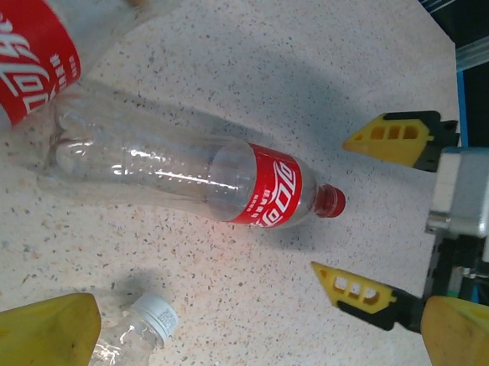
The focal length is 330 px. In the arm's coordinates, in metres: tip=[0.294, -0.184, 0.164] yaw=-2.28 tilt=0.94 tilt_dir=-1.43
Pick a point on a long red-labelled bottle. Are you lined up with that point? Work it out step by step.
Long red-labelled bottle: pixel (114, 154)
Where the gripper would land if lowered straight down: (100, 279)
Offset right in the picture ~ -0.014 m (measured in the arm's xy plane; from this camera angle, the point appears right of the landing spot)
Offset up in the picture ~ 0.067 m
Picture right, in the arm's axes = (cos(yaw), sin(yaw)) = (cos(-2.28), sin(-2.28)) = (-0.651, -0.759)
Picture up, in the arm's axes = (-sin(yaw), cos(yaw)) = (0.759, -0.651)
Move = offset right * picture right + offset up * picture up = -0.014 * (-0.651, -0.759) + 0.067 * (0.759, -0.651) = (0.060, -0.033) m
New position = tip + move = (0.294, -0.184) + (0.060, -0.033) = (0.354, -0.217) m
Distance to move = sqrt(0.060**2 + (-0.033)**2) = 0.068 m
Lined up (within 0.02 m)? 0.068 >= 0.02, so no
